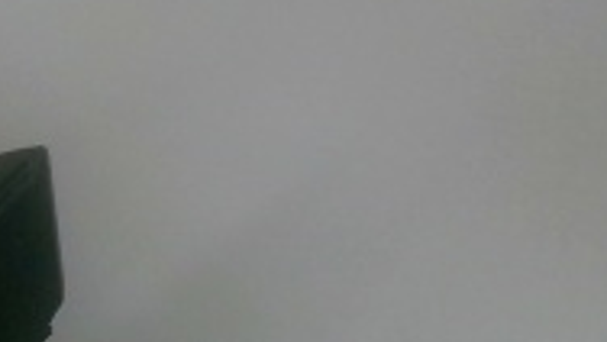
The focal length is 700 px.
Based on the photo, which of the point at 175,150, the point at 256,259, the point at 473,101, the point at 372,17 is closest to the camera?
the point at 256,259

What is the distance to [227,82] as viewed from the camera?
287mm

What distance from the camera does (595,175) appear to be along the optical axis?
0.274 m

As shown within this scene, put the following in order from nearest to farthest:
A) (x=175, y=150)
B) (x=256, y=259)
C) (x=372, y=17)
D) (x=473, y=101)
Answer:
(x=256, y=259) < (x=175, y=150) < (x=473, y=101) < (x=372, y=17)

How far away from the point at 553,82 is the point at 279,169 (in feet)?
0.428

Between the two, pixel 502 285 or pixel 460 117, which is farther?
pixel 460 117

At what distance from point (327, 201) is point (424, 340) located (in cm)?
6.0

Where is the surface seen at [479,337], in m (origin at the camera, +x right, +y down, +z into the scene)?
(0.057, 0.054, 0.230)

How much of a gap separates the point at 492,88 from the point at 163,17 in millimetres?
147

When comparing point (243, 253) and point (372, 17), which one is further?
point (372, 17)

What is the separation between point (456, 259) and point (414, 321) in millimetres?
29

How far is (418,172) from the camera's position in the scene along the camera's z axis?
26.8cm

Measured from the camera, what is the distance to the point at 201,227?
0.245 meters

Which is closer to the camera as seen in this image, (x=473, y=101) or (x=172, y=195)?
(x=172, y=195)

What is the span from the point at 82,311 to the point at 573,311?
16.1cm

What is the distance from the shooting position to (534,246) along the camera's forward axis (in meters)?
0.252

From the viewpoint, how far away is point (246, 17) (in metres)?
0.311

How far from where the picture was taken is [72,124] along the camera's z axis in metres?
0.267

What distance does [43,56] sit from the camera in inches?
11.30

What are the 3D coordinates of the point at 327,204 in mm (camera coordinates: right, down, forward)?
(9, 12, 255)

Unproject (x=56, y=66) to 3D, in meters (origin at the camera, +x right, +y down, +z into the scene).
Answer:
(-0.101, -0.043, 0.284)

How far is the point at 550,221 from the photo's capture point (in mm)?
260

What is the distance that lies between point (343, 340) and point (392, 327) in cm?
1.7
